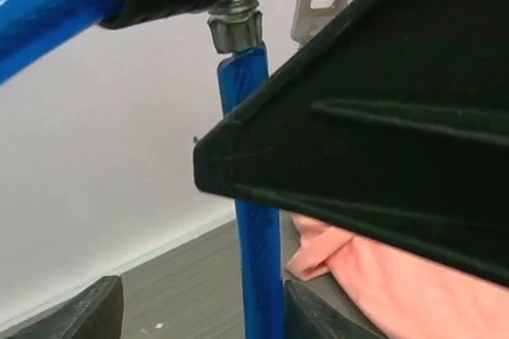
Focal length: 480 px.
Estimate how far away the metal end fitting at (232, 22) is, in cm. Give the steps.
Physical size ≈ 1.2 cm
Edge pixels: (211, 28), (261, 15)
Apparent size = √((261 - 211)² + (28 - 15)²) = 52 px
Depth = focal length × physical size / apparent size = 480 × 1.2 / 52 = 11.1 cm
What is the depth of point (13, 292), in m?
0.586
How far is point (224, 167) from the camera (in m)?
0.113
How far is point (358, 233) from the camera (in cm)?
9.9
